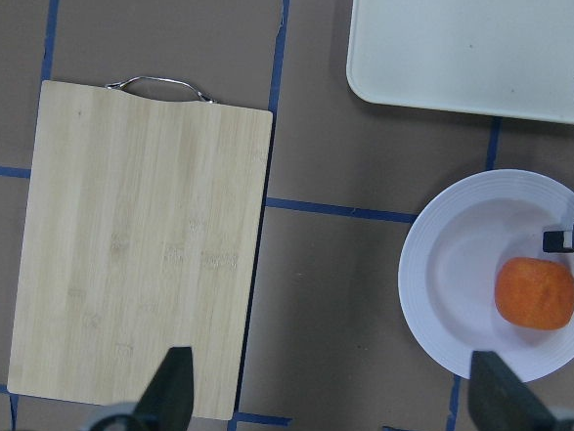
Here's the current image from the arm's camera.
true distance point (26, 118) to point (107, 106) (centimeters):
9.0
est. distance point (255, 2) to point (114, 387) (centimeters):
43.4
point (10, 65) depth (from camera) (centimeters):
47.4
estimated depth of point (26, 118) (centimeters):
47.7
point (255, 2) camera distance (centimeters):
47.7
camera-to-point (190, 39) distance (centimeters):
47.7
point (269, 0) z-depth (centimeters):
47.7
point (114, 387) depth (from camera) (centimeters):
48.1
